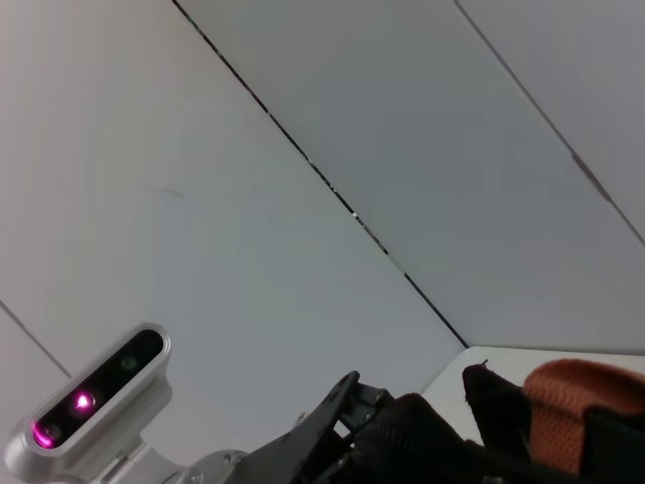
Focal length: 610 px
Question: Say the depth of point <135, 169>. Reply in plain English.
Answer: It's 77.7 centimetres away.

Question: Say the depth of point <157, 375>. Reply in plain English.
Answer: It's 34.0 centimetres away.

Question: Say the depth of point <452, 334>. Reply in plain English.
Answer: It's 87.0 centimetres away.

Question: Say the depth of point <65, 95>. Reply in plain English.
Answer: It's 76.1 centimetres away.

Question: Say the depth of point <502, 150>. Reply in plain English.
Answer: It's 54.3 centimetres away.

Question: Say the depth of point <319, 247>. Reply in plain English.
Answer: It's 83.5 centimetres away.

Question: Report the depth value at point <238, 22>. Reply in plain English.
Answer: I'd say 74.3 centimetres.

